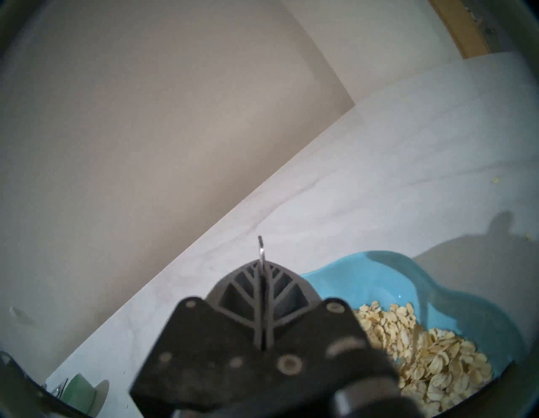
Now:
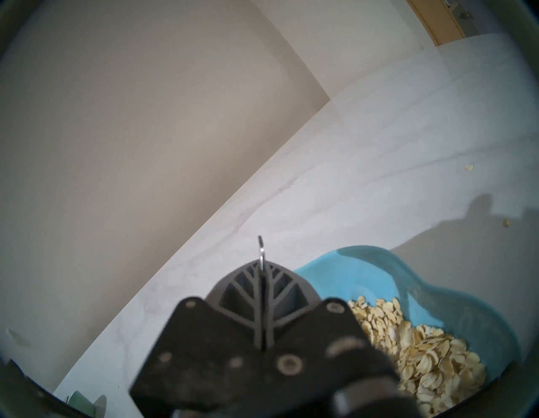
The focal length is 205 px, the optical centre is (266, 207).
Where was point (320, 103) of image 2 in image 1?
[345, 107]
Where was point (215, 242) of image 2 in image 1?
[232, 237]
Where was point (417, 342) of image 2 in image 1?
[429, 344]
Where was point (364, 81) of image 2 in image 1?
[390, 88]
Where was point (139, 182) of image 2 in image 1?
[161, 173]
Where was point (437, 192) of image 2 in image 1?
[460, 204]
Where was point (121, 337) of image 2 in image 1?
[131, 322]
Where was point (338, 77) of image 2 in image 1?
[364, 82]
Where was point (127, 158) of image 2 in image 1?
[152, 150]
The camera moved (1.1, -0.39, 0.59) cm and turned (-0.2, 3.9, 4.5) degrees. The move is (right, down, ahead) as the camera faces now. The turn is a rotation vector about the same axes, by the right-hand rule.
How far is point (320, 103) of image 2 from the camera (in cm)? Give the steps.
In image 1: (345, 107)
Lens distortion: small
With the camera's turn undone = (345, 107) rotated by (0.2, -3.9, -4.5) degrees = (322, 103)
Shift in x = 322 - 320 = 2 px, too small to triangulate
Depth: about 98.2 cm
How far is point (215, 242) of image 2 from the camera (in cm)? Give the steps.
In image 1: (232, 237)
Lens distortion: small
With the camera's turn undone = (232, 237) rotated by (0.2, -3.9, -4.5) degrees = (220, 240)
Shift in x = 220 - 215 = 5 px, too small to triangulate
Depth: about 50.0 cm
